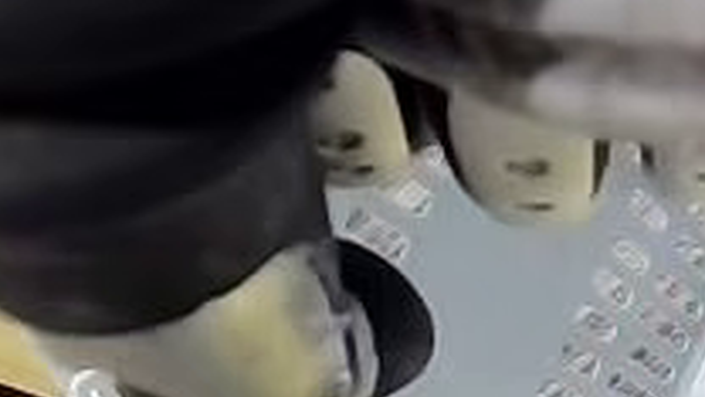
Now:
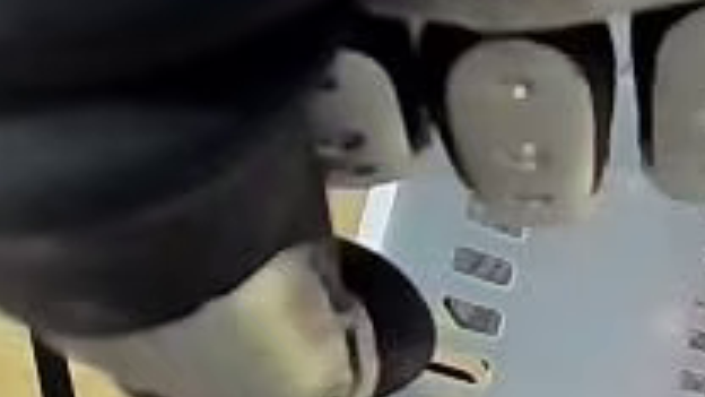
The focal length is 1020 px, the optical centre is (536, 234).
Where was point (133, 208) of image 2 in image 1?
on the gripper
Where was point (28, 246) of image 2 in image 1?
on the gripper
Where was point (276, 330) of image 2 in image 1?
on the gripper
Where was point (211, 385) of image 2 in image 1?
on the gripper
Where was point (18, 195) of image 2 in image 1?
on the gripper
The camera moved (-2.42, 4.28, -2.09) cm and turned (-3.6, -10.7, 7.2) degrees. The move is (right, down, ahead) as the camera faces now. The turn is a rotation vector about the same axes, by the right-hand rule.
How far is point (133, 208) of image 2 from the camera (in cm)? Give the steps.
Same point in image 1: it moves with the camera, so can't triangulate
Depth ~ 6.9 cm
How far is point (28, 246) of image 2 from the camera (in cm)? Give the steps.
Same point in image 1: it moves with the camera, so can't triangulate
Depth ~ 7.0 cm
